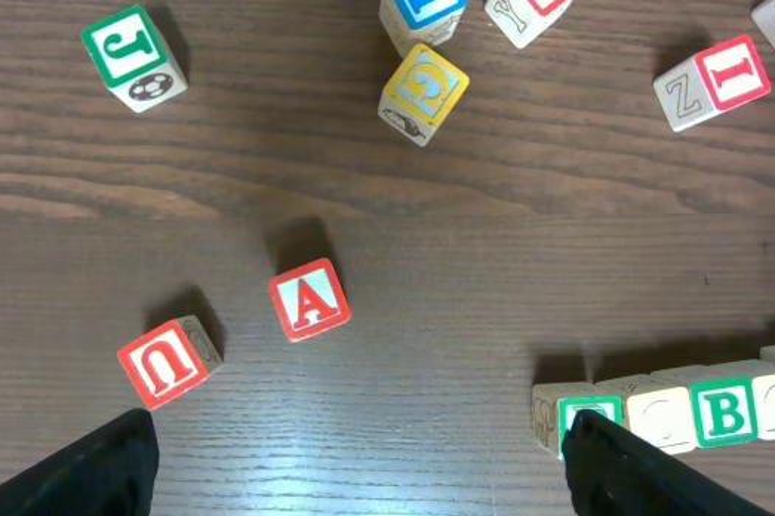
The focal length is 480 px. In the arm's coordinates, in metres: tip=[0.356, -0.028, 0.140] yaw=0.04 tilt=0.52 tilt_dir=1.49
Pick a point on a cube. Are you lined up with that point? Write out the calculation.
Cube: at (717, 80)
Going straight down, the gripper lands at: (335, 351)
Gap right in the picture ~ 0.177 m
Gap up in the picture ~ 0.130 m
Picture right, in the arm's axes = (cos(yaw), sin(yaw)) = (cos(0.04), sin(0.04)) = (0.999, 0.040)
Picture up, in the arm's axes = (-sin(yaw), cos(yaw)) = (-0.040, 0.999)
Move = gap right * picture right + gap up * picture up = 0.177 * (0.999, 0.040) + 0.130 * (-0.040, 0.999) = (0.172, 0.137) m
Goal = tip + move = (0.356, -0.028) + (0.172, 0.137) = (0.528, 0.109) m
Length of the move = sqrt(0.172**2 + 0.137**2) = 0.220 m
Lined up (within 0.02 m)? 0.220 >= 0.02, so no
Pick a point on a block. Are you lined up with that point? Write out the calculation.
Block: at (125, 43)
Going straight down, the gripper lands at: (335, 351)
Gap right in the picture ~ -0.097 m
Gap up in the picture ~ 0.140 m
Picture right, in the arm's axes = (cos(yaw), sin(yaw)) = (cos(0.04), sin(0.04)) = (0.999, 0.040)
Picture up, in the arm's axes = (-sin(yaw), cos(yaw)) = (-0.040, 0.999)
Move = gap right * picture right + gap up * picture up = -0.097 * (0.999, 0.040) + 0.140 * (-0.040, 0.999) = (-0.103, 0.136) m
Goal = tip + move = (0.356, -0.028) + (-0.103, 0.136) = (0.253, 0.108) m
Length of the move = sqrt((-0.103)**2 + 0.136**2) = 0.171 m
Lined up (within 0.02 m)? 0.171 >= 0.02, so no
